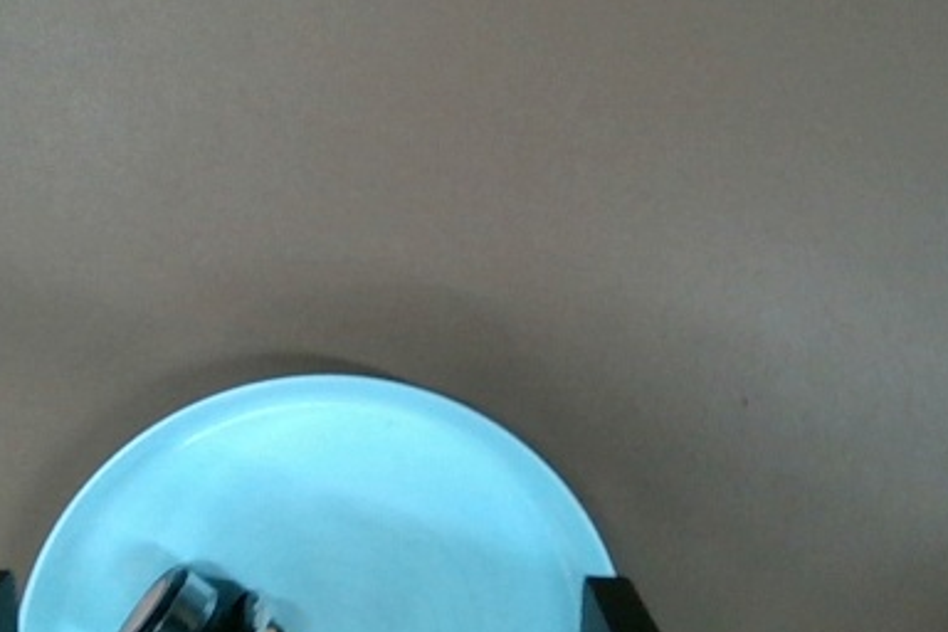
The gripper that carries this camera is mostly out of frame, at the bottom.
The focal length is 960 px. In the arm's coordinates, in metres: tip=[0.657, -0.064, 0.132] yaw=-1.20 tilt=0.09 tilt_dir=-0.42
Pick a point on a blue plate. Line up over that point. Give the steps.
Blue plate: pixel (396, 527)
Where the gripper would land: (300, 455)
Offset right in the picture ≈ 0.030 m
Offset up in the picture ≈ -0.023 m
Picture right, in the arm's axes = (cos(yaw), sin(yaw)) = (cos(-1.20), sin(-1.20)) = (0.362, -0.932)
Picture up, in the arm's axes = (-sin(yaw), cos(yaw)) = (0.932, 0.362)
Move = offset right × picture right + offset up × picture up = 0.030 × (0.362, -0.932) + (-0.023) × (0.932, 0.362) = (-0.011, -0.036) m
New position = tip + move = (0.657, -0.064) + (-0.011, -0.036) = (0.646, -0.100) m
Length of the move = √((-0.011)² + (-0.036)²) = 0.038 m
Lined up before moving (within 0.02 m)? 0.038 ≥ 0.02, so no
